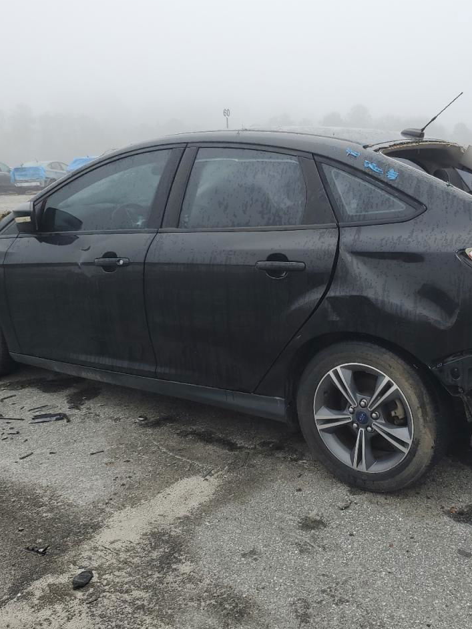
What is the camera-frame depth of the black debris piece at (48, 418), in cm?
405.9
